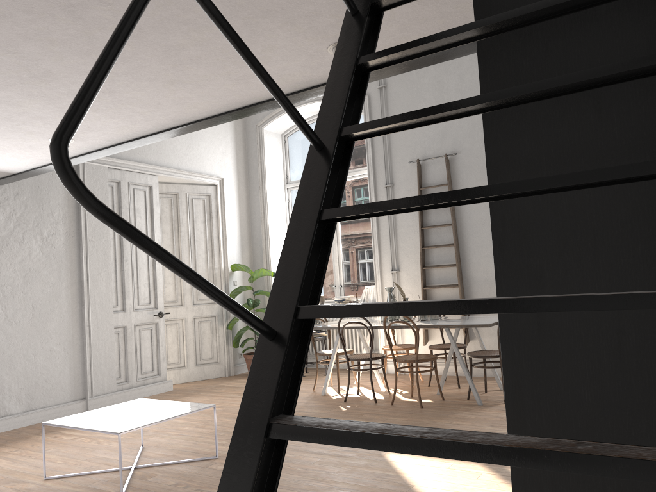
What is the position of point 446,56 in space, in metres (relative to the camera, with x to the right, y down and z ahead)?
(0.66, -1.08, 3.14)

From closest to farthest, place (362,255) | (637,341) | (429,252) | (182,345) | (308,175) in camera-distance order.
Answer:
(308,175)
(637,341)
(429,252)
(182,345)
(362,255)

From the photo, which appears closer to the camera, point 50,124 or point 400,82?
point 50,124

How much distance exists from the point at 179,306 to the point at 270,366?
7.11 metres

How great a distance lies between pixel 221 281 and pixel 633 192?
7254 millimetres

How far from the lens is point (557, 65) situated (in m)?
1.61

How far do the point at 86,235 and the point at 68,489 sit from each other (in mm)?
3453

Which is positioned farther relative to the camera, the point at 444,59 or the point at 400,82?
the point at 400,82

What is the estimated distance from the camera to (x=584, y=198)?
1.56 meters

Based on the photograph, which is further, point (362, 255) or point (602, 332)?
point (362, 255)

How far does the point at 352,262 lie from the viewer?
28.1 ft

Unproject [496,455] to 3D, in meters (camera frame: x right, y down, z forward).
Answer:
(0.25, 0.31, 0.85)

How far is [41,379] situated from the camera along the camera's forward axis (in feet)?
19.5

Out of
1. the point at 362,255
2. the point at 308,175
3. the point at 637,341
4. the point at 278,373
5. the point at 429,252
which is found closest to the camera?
the point at 278,373

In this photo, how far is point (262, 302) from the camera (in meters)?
8.82

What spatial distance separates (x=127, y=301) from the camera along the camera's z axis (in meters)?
6.94

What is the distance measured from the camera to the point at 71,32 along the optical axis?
262 cm

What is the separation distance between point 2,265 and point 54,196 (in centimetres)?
95

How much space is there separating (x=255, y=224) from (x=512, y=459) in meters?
8.24

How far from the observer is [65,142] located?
814mm

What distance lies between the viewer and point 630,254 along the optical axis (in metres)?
1.50

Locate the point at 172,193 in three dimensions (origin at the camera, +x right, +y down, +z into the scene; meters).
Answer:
(-2.20, -0.82, 8.04)

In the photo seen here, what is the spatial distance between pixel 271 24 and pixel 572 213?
1.72 meters
